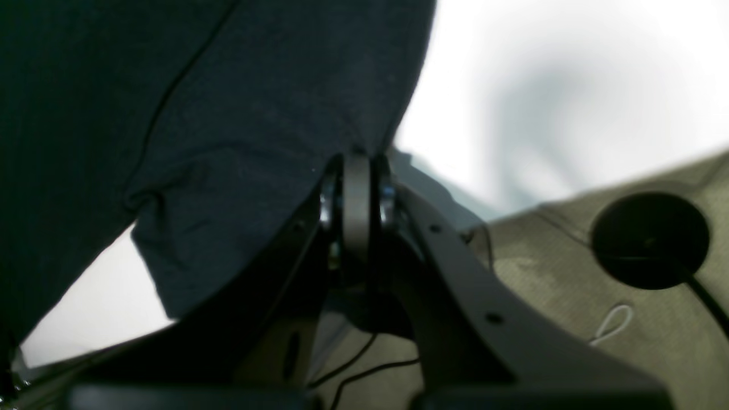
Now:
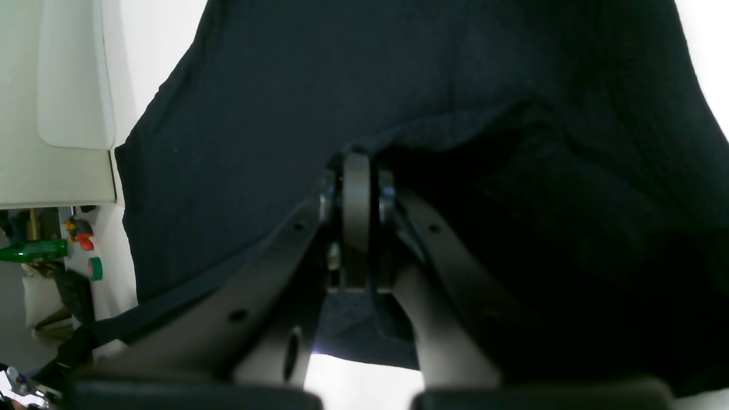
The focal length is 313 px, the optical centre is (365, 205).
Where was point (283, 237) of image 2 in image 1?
on the gripper
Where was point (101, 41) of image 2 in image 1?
out of view
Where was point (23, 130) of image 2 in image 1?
out of view
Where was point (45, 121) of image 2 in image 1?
out of view
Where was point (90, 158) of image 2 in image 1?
out of view
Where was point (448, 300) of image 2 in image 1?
on the gripper
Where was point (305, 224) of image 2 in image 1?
on the gripper
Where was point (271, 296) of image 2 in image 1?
on the gripper
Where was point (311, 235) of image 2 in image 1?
on the gripper
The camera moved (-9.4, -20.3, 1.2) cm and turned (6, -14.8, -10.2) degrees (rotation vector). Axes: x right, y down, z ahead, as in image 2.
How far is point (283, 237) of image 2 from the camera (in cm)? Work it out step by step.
Match in image 1: it moves with the camera, so can't triangulate
Estimated depth: about 8.2 cm
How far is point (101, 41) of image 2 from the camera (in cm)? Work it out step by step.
Match in image 1: out of view, so can't triangulate
Estimated depth: about 59.6 cm
